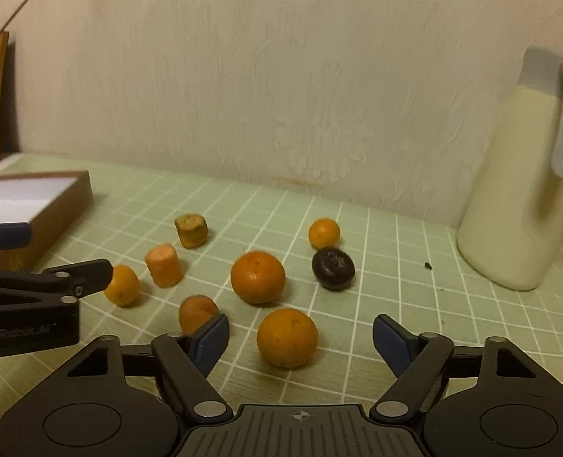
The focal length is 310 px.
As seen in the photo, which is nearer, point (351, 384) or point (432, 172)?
point (351, 384)

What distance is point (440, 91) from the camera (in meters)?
0.341

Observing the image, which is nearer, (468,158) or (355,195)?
(468,158)

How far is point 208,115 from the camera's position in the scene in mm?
451

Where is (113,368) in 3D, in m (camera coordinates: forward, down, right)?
(0.067, 0.036, -0.045)

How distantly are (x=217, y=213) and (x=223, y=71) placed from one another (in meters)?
0.217

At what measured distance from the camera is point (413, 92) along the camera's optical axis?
1.162 feet

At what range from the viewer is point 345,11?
1.076 ft

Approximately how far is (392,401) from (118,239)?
330 millimetres

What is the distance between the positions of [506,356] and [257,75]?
17.06 inches

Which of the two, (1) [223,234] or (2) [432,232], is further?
(2) [432,232]

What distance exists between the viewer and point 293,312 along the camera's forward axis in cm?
20.2

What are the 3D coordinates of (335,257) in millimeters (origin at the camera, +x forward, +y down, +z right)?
(272, 26, 48)

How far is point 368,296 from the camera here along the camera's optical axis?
268 millimetres

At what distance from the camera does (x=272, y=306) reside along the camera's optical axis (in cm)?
25.0

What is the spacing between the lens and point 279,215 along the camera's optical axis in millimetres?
380

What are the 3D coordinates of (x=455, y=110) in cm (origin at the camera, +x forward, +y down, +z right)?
(34.6, -16.1, 22.8)

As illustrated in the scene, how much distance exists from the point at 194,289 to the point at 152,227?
122 millimetres

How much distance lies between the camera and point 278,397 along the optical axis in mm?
179

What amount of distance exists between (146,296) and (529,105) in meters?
0.407

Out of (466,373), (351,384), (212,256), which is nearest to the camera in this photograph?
(466,373)

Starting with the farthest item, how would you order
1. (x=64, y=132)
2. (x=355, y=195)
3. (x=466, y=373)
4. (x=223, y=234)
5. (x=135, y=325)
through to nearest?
(x=64, y=132), (x=355, y=195), (x=223, y=234), (x=135, y=325), (x=466, y=373)

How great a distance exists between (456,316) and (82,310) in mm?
335
